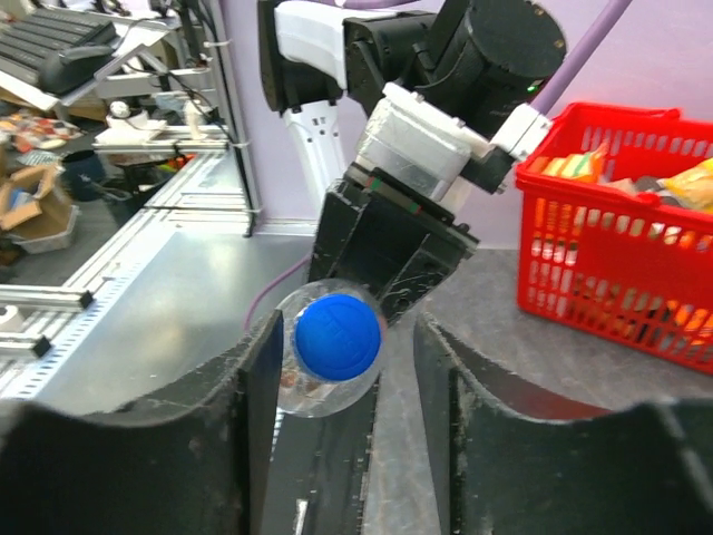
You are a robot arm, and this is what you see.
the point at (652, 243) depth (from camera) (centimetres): 49
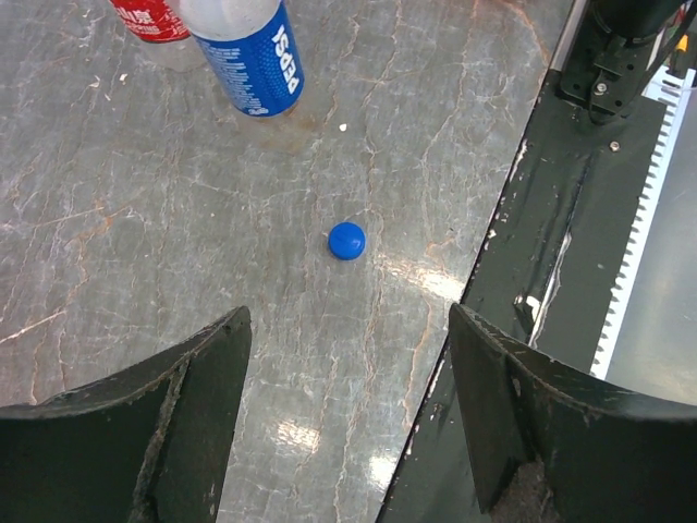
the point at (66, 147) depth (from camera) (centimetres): 37
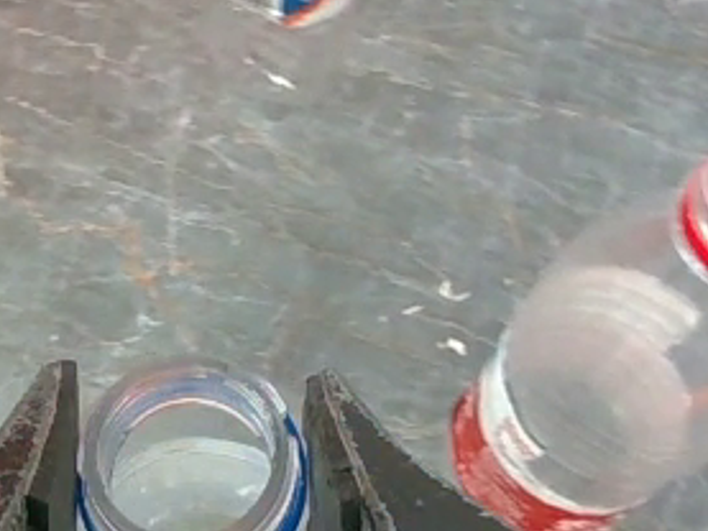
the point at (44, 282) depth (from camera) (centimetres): 42
